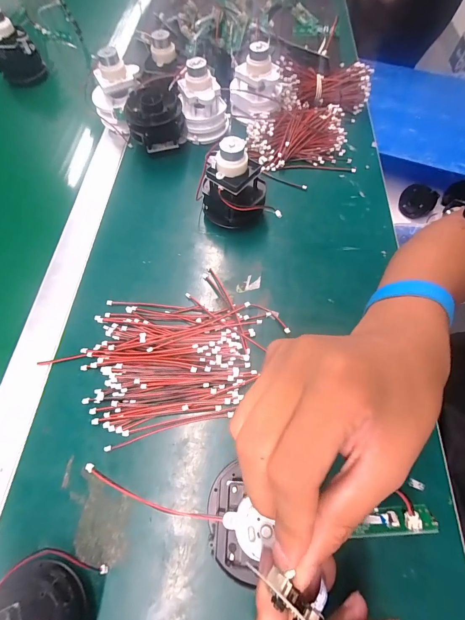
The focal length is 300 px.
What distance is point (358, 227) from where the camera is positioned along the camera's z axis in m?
0.346

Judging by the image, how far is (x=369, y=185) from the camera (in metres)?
0.376

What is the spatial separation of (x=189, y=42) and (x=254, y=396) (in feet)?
2.049

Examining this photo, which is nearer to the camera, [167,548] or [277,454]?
[277,454]

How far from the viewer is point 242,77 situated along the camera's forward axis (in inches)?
15.17

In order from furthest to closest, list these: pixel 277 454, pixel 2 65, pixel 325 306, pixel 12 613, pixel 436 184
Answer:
pixel 436 184
pixel 2 65
pixel 325 306
pixel 12 613
pixel 277 454

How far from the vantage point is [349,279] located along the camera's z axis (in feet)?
1.040

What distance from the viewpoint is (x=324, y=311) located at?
301mm

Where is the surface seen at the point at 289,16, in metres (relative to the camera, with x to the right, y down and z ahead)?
(0.106, -0.544, 0.556)

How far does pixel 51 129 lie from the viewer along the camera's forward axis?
0.557 m

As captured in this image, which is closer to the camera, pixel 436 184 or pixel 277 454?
pixel 277 454

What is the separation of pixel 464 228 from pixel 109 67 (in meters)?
0.434

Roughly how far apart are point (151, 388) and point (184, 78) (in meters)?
0.365

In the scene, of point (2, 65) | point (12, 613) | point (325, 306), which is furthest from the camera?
point (2, 65)

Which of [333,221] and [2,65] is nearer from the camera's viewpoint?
[333,221]

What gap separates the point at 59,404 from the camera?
26.7 cm

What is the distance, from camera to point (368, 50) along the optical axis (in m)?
0.888

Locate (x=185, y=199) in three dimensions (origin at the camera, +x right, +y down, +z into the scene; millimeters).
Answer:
(-58, -138, 373)

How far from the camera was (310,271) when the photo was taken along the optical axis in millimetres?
318

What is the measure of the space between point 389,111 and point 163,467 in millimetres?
872

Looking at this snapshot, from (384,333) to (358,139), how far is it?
35.1 centimetres

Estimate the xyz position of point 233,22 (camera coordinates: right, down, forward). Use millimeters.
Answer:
(2, -489, 510)

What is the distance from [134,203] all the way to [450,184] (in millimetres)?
721
